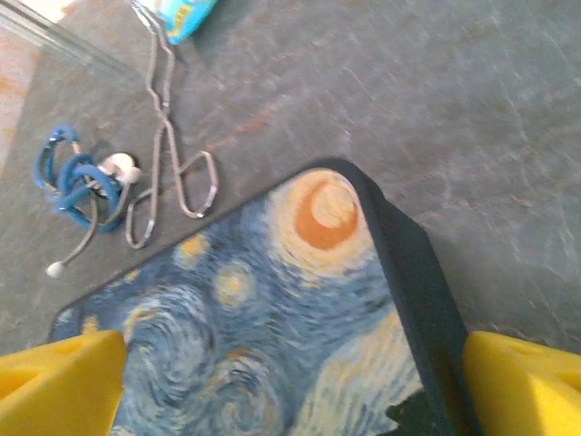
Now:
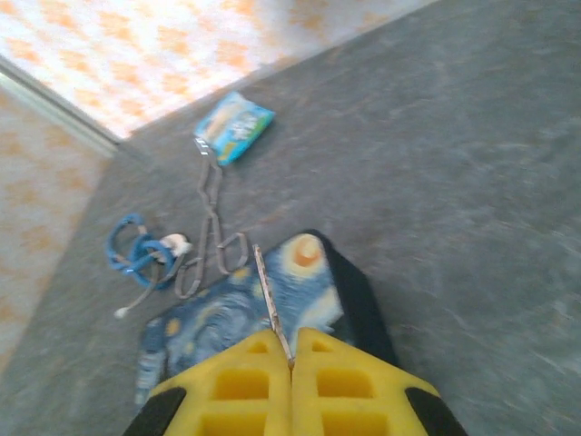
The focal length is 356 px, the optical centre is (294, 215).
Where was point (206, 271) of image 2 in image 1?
[163, 208]
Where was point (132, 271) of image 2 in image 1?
[65, 209]
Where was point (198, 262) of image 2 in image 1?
[152, 195]
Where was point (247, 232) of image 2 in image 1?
[216, 151]
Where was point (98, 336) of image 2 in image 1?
[44, 289]
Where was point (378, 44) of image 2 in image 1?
out of view
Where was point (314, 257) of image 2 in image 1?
[341, 226]
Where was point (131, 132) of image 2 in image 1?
[63, 9]
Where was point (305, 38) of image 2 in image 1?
out of view
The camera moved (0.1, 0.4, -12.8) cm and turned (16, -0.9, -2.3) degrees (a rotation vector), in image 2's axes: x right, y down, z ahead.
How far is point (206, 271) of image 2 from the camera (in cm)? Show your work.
In image 1: (163, 208)
Lens distortion: small
With the camera's turn undone = (163, 208) rotated by (-16, 0.9, 2.3) degrees = (164, 304)
Disparity in x = 164 - 206 = -42 px
Pixels from centre = 164 - 294 = -130 px
Depth = (focal length × move right - pixels from centre × move ahead) / disparity = (356 × 0.1 - (-130) × (-12.8)) / (-42) = (35.6 - 1664) / (-42) = -1628.4 / (-42) = 38.8 cm
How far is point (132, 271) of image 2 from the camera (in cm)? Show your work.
In image 1: (65, 209)
Lens distortion: small
With the camera's turn undone = (65, 209) rotated by (-16, 0.9, 2.3) degrees = (64, 301)
Disparity in x = 64 - 132 = -68 px
Pixels from centre = 64 - 294 = -230 px
Depth = (focal length × move right - pixels from centre × move ahead) / disparity = (356 × 0.1 - (-230) × (-12.8)) / (-68) = (35.6 - 2944) / (-68) = -2908.4 / (-68) = 42.8 cm
